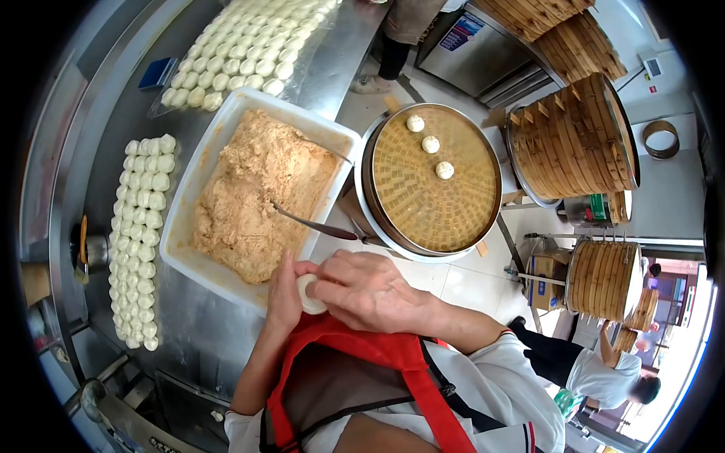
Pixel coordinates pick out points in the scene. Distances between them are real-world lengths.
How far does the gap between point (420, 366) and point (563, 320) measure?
2.950 metres

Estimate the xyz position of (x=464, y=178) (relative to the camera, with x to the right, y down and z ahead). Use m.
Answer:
(0.328, -0.175, 0.740)

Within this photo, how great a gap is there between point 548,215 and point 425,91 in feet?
5.427

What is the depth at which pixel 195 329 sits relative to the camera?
0.398m

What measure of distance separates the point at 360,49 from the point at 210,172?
496 millimetres

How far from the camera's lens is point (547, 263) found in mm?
1270

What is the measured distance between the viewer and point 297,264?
289mm

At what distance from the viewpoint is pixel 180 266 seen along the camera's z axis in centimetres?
31.0

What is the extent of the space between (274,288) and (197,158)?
283mm

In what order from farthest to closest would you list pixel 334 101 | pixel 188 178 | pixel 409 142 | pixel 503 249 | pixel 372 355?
pixel 503 249, pixel 409 142, pixel 334 101, pixel 188 178, pixel 372 355

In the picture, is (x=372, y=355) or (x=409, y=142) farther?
(x=409, y=142)

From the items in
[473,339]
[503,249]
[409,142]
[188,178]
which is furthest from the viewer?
[503,249]

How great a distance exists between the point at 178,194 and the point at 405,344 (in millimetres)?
440

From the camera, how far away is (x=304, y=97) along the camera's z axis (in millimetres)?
468

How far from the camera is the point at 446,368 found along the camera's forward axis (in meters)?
0.222

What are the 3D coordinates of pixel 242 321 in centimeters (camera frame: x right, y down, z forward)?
(-28.6, 20.7, 43.3)

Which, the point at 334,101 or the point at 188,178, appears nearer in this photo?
the point at 188,178

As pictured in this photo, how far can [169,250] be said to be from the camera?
0.310 m

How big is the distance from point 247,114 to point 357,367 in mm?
453

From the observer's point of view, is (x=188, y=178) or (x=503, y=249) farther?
(x=503, y=249)

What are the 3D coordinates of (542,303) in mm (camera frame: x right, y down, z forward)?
(1293, 562, 1311)

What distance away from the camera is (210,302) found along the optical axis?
0.415m

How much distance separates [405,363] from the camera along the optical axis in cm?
22.5
